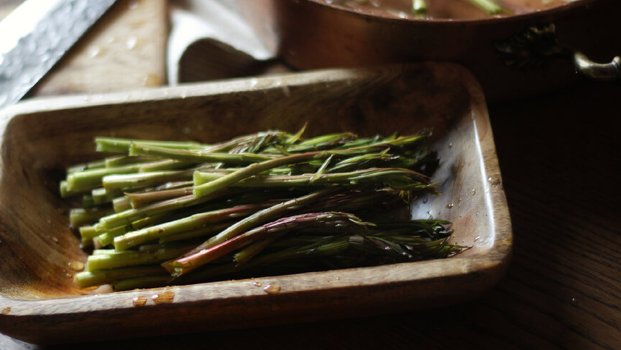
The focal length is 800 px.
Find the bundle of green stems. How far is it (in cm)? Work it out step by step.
Location: (250, 207)
Edge pixels: (70, 217), (434, 193)
Span in the image = √((434 - 70)² + (217 - 193)²) = 365 px
Physical span ≈ 16.4 cm
Distance = focal length × physical span / span in the image = 800 × 16.4 / 365 = 35.9 cm
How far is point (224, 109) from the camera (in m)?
0.398
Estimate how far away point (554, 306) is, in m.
0.358
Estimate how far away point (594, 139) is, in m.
0.409
